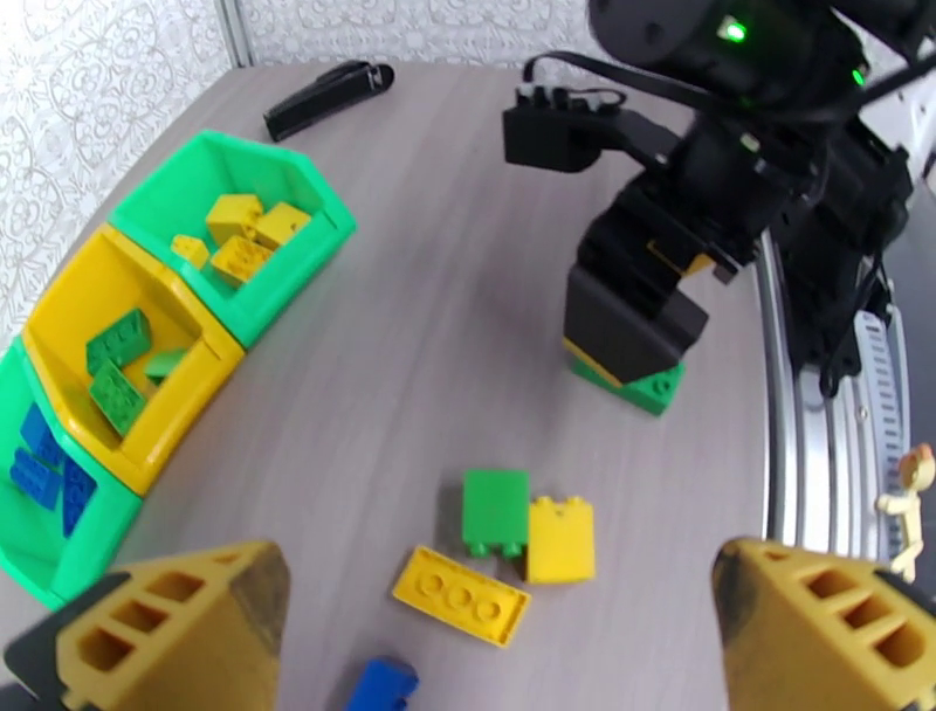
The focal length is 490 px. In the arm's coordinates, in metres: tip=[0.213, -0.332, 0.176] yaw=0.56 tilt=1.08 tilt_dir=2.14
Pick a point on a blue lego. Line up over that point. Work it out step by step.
Blue lego: pixel (387, 682)
Going straight down, the gripper lands at: (497, 611)
Gap right in the picture: about -0.052 m
Gap up in the picture: about -0.041 m
Picture right, in the arm's axes = (cos(yaw), sin(yaw)) = (cos(0.56), sin(0.56)) = (0.847, 0.531)
Picture up, in the arm's axes = (-sin(yaw), cos(yaw)) = (-0.531, 0.847)
Move = gap right * picture right + gap up * picture up = -0.052 * (0.847, 0.531) + (-0.041) * (-0.531, 0.847) = (-0.022, -0.062) m
New position = tip + move = (0.213, -0.332) + (-0.022, -0.062) = (0.191, -0.394) m
Distance to move = sqrt((-0.022)^2 + (-0.062)^2) = 0.066 m
Lined up before the move (within 0.02 m)? 0.066 >= 0.02, so no
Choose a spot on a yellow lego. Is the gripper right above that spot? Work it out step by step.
Yellow lego: pixel (462, 598)
Going straight down, the gripper lands at: (497, 611)
Gap right in the picture: about -0.018 m
Gap up in the picture: about 0.008 m
Picture right, in the arm's axes = (cos(yaw), sin(yaw)) = (cos(0.56), sin(0.56)) = (0.847, 0.531)
Picture up, in the arm's axes = (-sin(yaw), cos(yaw)) = (-0.531, 0.847)
Move = gap right * picture right + gap up * picture up = -0.018 * (0.847, 0.531) + 0.008 * (-0.531, 0.847) = (-0.019, -0.003) m
New position = tip + move = (0.213, -0.332) + (-0.019, -0.003) = (0.194, -0.335) m
Distance to move = sqrt((-0.019)^2 + (-0.003)^2) = 0.019 m
Lined up (within 0.02 m)? 0.019 < 0.02, so yes
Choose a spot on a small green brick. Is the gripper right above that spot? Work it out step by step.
Small green brick: pixel (122, 404)
Going straight down, the gripper lands at: (497, 611)
Gap right in the picture: about -0.258 m
Gap up in the picture: about 0.099 m
Picture right, in the arm's axes = (cos(yaw), sin(yaw)) = (cos(0.56), sin(0.56)) = (0.847, 0.531)
Picture up, in the arm's axes = (-sin(yaw), cos(yaw)) = (-0.531, 0.847)
Move = gap right * picture right + gap up * picture up = -0.258 * (0.847, 0.531) + 0.099 * (-0.531, 0.847) = (-0.271, -0.053) m
New position = tip + move = (0.213, -0.332) + (-0.271, -0.053) = (-0.058, -0.385) m
Distance to move = sqrt((-0.271)^2 + (-0.053)^2) = 0.276 m
Lined up (within 0.02 m)? 0.276 >= 0.02, so no
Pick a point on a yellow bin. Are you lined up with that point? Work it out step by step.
Yellow bin: pixel (111, 277)
Going straight down, the gripper lands at: (497, 611)
Gap right in the picture: about -0.315 m
Gap up in the picture: about 0.202 m
Picture right, in the arm's axes = (cos(yaw), sin(yaw)) = (cos(0.56), sin(0.56)) = (0.847, 0.531)
Picture up, in the arm's axes = (-sin(yaw), cos(yaw)) = (-0.531, 0.847)
Move = gap right * picture right + gap up * picture up = -0.315 * (0.847, 0.531) + 0.202 * (-0.531, 0.847) = (-0.374, 0.004) m
New position = tip + move = (0.213, -0.332) + (-0.374, 0.004) = (-0.161, -0.328) m
Distance to move = sqrt((-0.374)^2 + 0.004^2) = 0.374 m
Lined up (within 0.02 m)? 0.374 >= 0.02, so no
